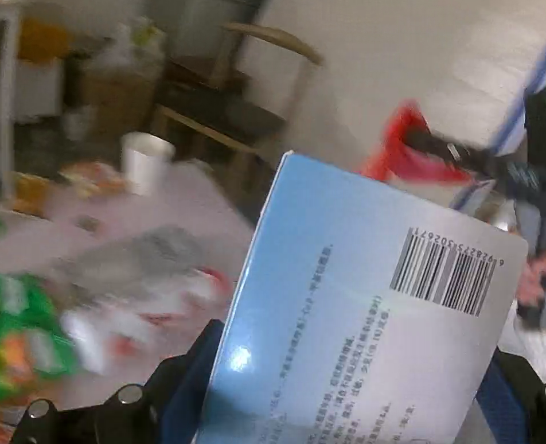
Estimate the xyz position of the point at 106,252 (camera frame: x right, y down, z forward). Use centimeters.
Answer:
(-22.2, 3.7, 42.8)

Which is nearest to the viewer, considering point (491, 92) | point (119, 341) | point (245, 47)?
point (119, 341)

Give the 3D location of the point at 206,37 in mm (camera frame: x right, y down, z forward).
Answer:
(-431, -1065, 1845)

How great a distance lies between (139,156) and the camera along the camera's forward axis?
21.51 inches

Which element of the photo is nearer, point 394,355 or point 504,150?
point 394,355

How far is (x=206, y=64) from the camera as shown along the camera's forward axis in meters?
1.60

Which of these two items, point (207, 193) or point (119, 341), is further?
point (207, 193)

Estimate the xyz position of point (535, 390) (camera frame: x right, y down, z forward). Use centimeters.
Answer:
(6.2, 4.1, 6.0)

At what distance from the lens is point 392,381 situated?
0.253 ft

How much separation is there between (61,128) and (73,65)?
37.1 centimetres

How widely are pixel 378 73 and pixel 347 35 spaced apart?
26.4 cm

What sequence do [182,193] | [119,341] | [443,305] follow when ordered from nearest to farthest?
[443,305] → [119,341] → [182,193]

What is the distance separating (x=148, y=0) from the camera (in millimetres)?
1918

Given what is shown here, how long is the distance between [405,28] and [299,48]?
1.632 ft

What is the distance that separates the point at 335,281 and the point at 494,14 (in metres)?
1.53

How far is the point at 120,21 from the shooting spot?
6.324 feet

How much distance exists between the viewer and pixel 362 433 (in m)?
0.08

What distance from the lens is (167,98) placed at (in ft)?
3.98

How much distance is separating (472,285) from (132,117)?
6.088 feet

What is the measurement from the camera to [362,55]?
1.45 meters

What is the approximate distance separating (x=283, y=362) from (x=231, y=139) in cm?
110.3

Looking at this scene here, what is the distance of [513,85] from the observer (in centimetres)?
105.4
